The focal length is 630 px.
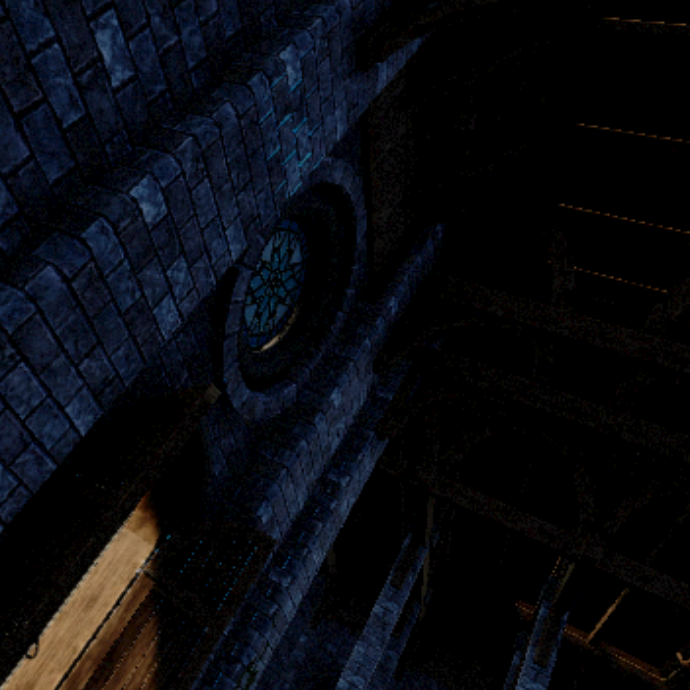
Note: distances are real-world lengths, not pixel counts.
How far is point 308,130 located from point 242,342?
75.8 inches

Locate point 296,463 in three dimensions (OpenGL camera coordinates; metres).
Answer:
(-0.54, -1.20, -6.53)

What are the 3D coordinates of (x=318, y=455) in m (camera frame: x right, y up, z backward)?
(-0.34, -1.20, -7.07)

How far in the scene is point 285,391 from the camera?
637 cm

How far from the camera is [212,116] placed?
11.4ft

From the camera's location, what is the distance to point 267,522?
20.8 ft

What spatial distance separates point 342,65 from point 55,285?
286 cm

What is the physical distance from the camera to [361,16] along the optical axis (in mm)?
4581

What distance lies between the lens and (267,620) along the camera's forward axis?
7499 mm

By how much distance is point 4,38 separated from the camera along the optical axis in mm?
2426

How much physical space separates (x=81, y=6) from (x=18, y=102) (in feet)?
1.84

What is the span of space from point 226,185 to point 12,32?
1508 millimetres

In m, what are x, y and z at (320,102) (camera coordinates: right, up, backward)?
(-0.20, 1.77, -4.46)

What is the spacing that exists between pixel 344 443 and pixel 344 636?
48.3 feet

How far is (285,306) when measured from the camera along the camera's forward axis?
6456 millimetres

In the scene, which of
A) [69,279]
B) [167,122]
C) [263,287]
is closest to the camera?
[69,279]

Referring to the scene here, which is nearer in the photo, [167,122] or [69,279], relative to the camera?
[69,279]

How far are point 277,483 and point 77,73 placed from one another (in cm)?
443

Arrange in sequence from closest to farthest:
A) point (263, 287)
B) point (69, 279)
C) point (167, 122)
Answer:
1. point (69, 279)
2. point (167, 122)
3. point (263, 287)

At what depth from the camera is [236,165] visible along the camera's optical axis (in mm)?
3775

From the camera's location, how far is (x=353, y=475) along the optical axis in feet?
28.5
